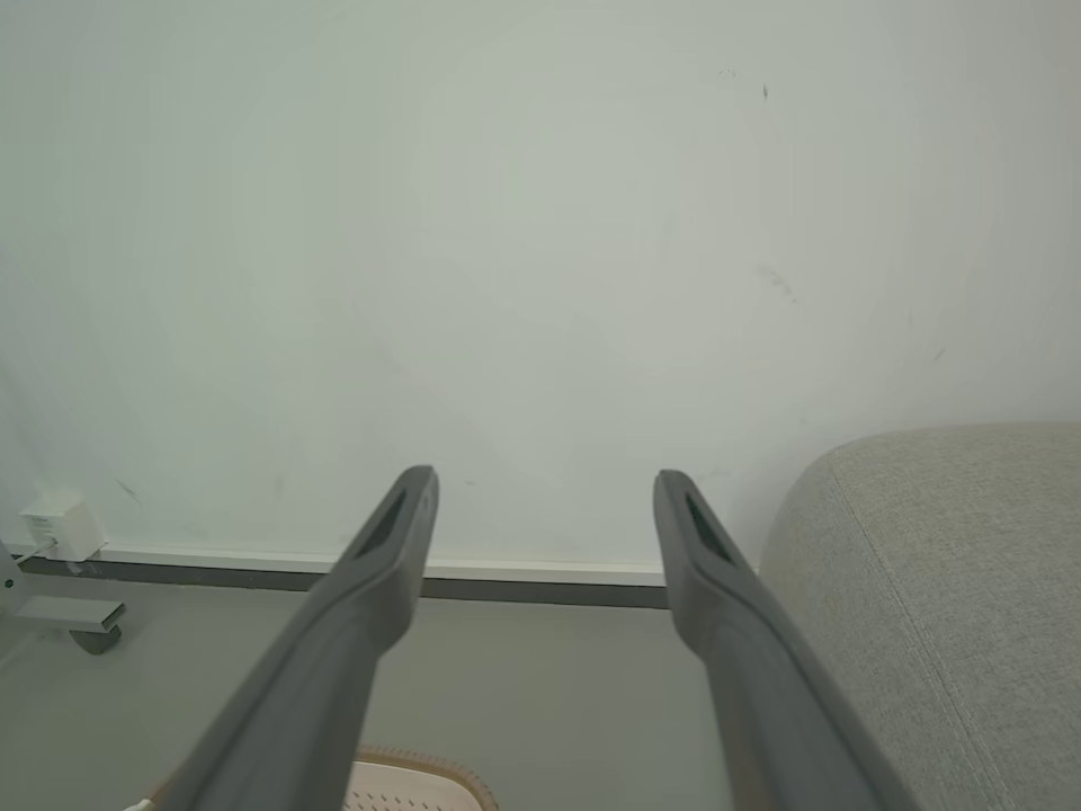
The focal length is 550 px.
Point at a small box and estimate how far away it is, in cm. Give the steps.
Pixel: (61, 522)
Edge pixels: (46, 494), (79, 560)
Span in the image = sqrt((79 - 46)^2 + (560 - 494)^2) = 74 px
Actual span ≈ 11.4 cm
Depth = focal length * actual span / span in the image = 550 * 11.4 / 74 = 84.7 cm
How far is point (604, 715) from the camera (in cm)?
61.5
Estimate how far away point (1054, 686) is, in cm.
22.7
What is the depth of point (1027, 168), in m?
0.443
